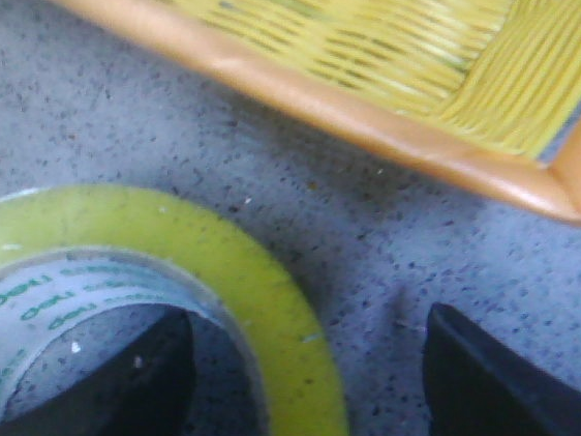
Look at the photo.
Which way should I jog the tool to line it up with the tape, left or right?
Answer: Left
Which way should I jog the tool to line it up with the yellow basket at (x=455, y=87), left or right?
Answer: Right
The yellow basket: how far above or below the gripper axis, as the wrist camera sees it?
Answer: Up 5.4 centimetres
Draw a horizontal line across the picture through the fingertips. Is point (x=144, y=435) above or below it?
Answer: Below
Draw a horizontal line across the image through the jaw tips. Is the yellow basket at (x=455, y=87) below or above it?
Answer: Above
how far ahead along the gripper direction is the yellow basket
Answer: Approximately 8.0 centimetres
